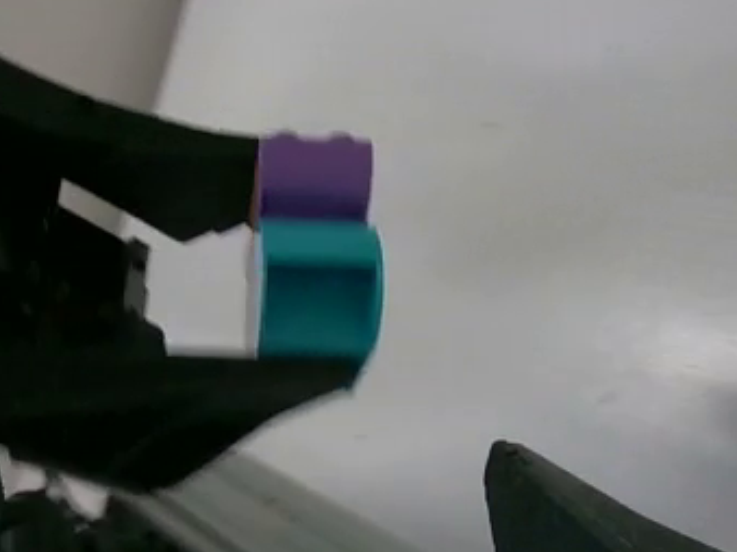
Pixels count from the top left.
Tell me if the tool tip is pointed at the purple lego at [309, 177] with no more than 4 centimetres of miss.

yes

What is the remaining forward travel for the fingers to reach the purple lego at [309, 177], in centimeters? Round it. Spell it out.

ten centimetres

